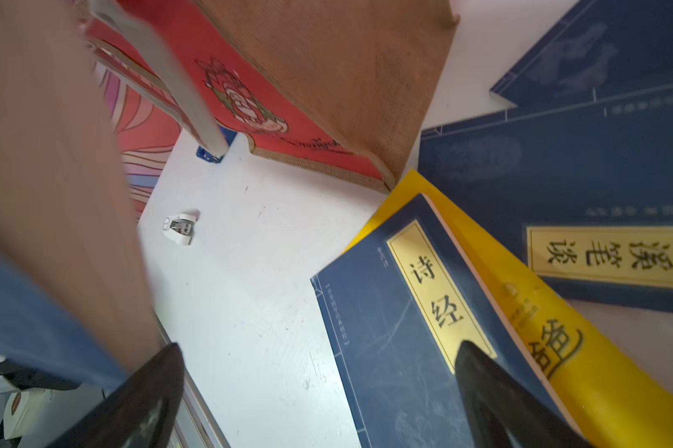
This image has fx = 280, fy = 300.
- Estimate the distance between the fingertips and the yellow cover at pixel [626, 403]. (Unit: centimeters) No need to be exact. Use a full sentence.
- The gap from the gripper tips to the yellow cover at pixel [626, 403] is around 16 cm.
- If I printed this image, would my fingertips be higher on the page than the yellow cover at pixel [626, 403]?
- Yes.
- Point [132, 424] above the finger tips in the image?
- No.
